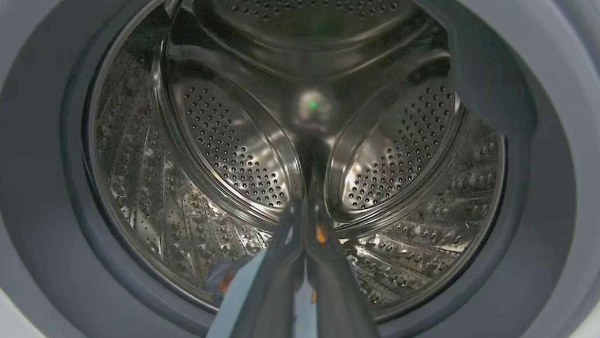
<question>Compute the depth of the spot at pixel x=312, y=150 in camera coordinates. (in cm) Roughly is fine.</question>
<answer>43 centimeters.</answer>
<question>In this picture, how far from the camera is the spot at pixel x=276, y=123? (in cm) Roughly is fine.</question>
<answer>The camera is 41 centimeters from the spot at pixel x=276, y=123.</answer>
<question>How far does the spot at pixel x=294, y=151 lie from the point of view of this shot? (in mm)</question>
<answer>Estimated at 425 millimeters.</answer>
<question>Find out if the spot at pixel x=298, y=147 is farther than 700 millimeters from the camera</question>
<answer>no</answer>
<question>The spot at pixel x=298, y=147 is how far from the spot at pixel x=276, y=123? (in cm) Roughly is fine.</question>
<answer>5 centimeters</answer>
